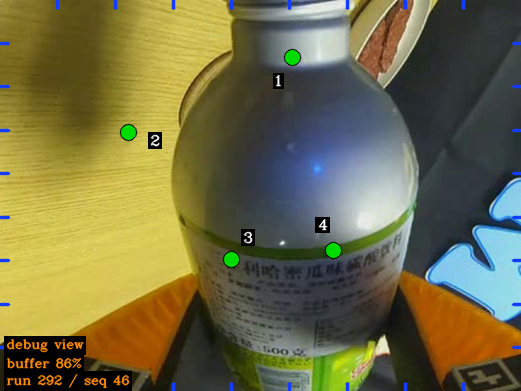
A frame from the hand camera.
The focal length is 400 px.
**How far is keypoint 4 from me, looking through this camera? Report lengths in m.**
0.089 meters

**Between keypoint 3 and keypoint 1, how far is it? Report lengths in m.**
0.056 meters

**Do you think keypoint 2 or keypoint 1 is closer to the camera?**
keypoint 1

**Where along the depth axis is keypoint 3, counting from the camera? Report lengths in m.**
0.096 meters

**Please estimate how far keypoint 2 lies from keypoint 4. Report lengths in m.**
0.259 meters

